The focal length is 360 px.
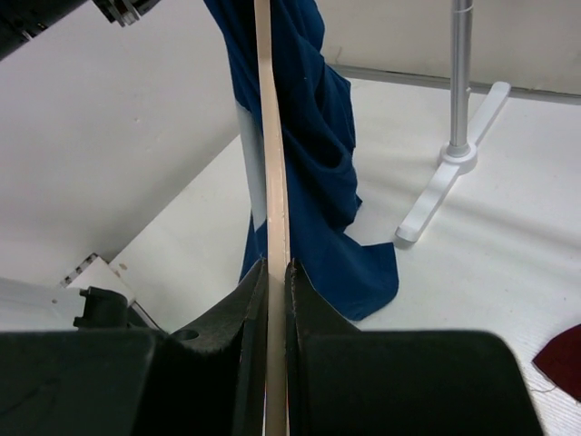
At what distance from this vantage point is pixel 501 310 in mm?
438

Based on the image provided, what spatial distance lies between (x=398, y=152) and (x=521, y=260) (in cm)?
28.7

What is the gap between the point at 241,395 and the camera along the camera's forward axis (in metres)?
0.055

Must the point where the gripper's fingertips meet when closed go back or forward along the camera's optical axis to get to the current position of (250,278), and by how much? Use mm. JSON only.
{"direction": "back", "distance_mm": 29}

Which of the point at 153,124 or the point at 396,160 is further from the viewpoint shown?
the point at 153,124

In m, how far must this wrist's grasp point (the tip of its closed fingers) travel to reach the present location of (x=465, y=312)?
0.389

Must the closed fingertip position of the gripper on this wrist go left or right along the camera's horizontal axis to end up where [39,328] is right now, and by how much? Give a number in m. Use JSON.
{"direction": "left", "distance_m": 0.310}

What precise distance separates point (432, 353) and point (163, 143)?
34.40 inches

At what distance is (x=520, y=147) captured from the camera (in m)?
0.575

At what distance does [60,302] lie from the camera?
0.464 m

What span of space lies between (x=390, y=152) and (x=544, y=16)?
0.312 meters

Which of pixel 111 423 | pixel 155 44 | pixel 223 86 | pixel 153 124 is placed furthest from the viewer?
pixel 223 86

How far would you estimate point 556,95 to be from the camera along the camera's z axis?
621 millimetres

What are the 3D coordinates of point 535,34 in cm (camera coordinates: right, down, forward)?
(40.5, -31.1, 59.2)

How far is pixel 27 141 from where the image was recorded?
2.132ft

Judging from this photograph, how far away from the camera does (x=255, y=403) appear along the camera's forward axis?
0.070 meters

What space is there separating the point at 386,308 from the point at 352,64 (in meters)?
0.656

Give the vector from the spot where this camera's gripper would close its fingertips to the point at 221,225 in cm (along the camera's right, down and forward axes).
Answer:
(-13.5, -0.9, 56.6)

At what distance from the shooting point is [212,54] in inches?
32.32

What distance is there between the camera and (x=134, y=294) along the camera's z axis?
0.680 m

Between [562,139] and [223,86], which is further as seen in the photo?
[223,86]

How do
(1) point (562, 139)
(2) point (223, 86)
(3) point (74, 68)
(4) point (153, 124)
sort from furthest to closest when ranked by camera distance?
(2) point (223, 86), (4) point (153, 124), (3) point (74, 68), (1) point (562, 139)

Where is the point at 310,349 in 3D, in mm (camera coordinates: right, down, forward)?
(2, 12, 33)

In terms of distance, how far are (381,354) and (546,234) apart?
55.3cm

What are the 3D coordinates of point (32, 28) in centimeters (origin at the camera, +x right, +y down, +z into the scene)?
(-18.7, -13.8, 25.5)

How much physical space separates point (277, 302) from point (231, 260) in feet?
1.813
